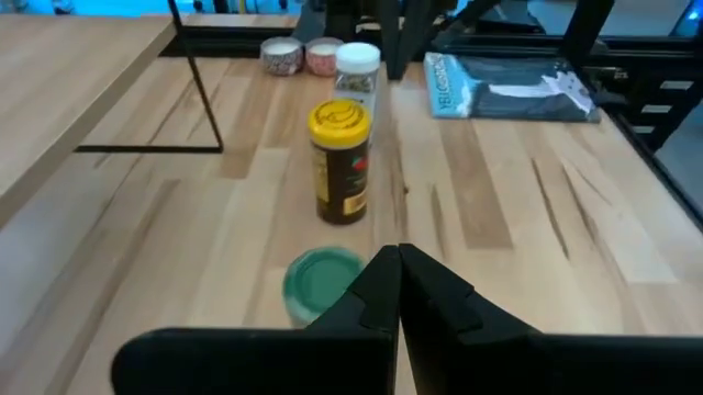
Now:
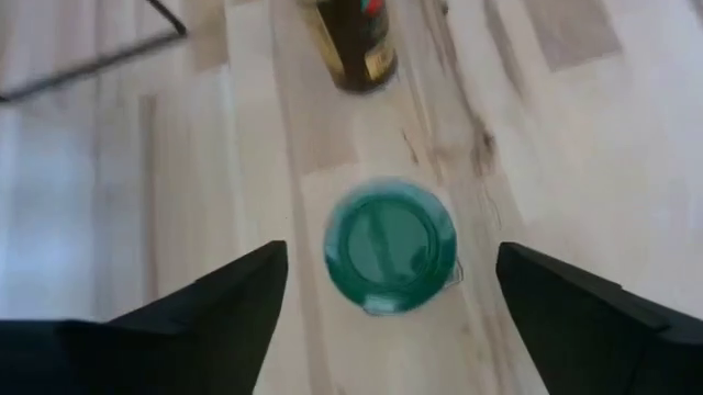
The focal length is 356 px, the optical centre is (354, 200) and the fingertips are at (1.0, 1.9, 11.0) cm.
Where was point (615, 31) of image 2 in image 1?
[511, 237]
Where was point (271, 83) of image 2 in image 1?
[271, 201]
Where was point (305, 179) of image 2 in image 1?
[271, 271]
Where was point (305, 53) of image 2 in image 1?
[304, 190]
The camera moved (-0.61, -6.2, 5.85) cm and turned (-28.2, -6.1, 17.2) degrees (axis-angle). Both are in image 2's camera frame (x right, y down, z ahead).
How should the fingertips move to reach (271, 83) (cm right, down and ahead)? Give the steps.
Same point in image 1: (271, 201)
Lens distortion: small
With the camera's turn undone = (271, 201) rotated by (28.2, 6.1, -17.2) degrees = (280, 38)
Parallax in y = 38 − 83 = -45 px
Pixels from centre = 38 − 200 = -162 px
Depth = (focal length × move down − pixels from centre × move ahead) / parallax = (356 × (-6.2) − (-162) × 5.85) / (-45) = (-2207.2 − (-947.7)) / (-45) = -1259.5 / (-45) = 28.0 cm
Right of the camera = (x − centre x) × depth / focal length = (271 − 354) × 28.0 / 356 = -6.5 cm
Down from the camera = (y − centre y) × depth / focal length = (83 − 200) × 28.0 / 356 = -9.2 cm
From the fingertips = (right, down, depth) − fingertips = (-6.5, -9.2, 28.0) − (1.0, 1.9, 11.0) = (-7.5, -11.1, 17.0) cm
Would the fingertips close on that exact spot? no
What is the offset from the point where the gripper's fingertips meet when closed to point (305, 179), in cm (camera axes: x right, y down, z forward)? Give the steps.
Same point in image 1: (271, 271)
Lens distortion: small
With the camera's turn undone = (271, 271) rotated by (28.2, 6.1, -17.2) degrees = (308, 111)
Parallax in y = 111 − 179 = -68 px
Pixels from centre = 111 − 200 = -89 px
Depth = (focal length × move down − pixels from centre × move ahead) / parallax = (356 × (-6.2) − (-89) × 5.85) / (-68) = (-2207.2 − (-520.65)) / (-68) = -1686.55 / (-68) = 24.8 cm
Right of the camera = (x − centre x) × depth / focal length = (305 − 354) × 24.8 / 356 = -3.4 cm
Down from the camera = (y − centre y) × depth / focal length = (179 − 200) × 24.8 / 356 = -1.5 cm
From the fingertips = (right, down, depth) − fingertips = (-3.4, -1.5, 24.8) − (1.0, 1.9, 11.0) = (-4.4, -3.4, 13.8) cm
Would the fingertips close on that exact spot? no
